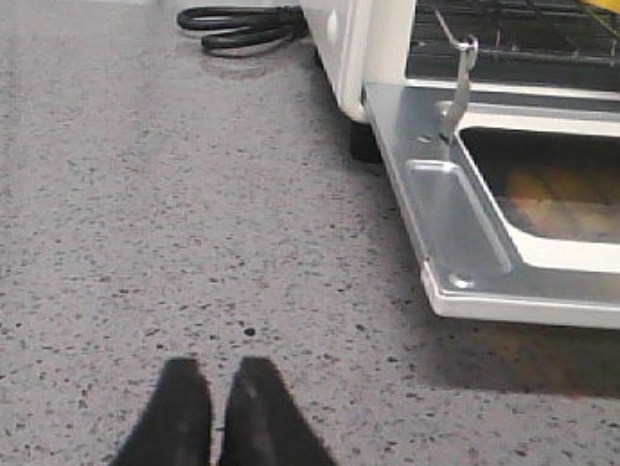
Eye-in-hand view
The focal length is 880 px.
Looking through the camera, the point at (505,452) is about 24.9 cm away.
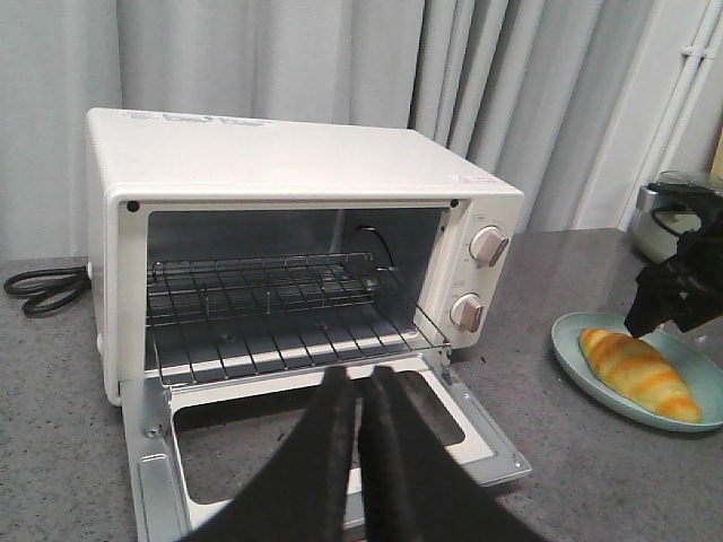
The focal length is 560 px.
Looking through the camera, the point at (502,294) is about 77.2 cm away.
